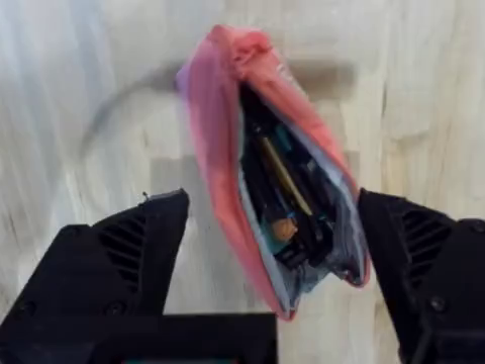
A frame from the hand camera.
[INFO] the bag near x=281, y=185 depth value: 305 millimetres
[INFO] the bag near x=281, y=185 grasp width: 95 millimetres
[INFO] physical length of the bag near x=281, y=185: 220 millimetres
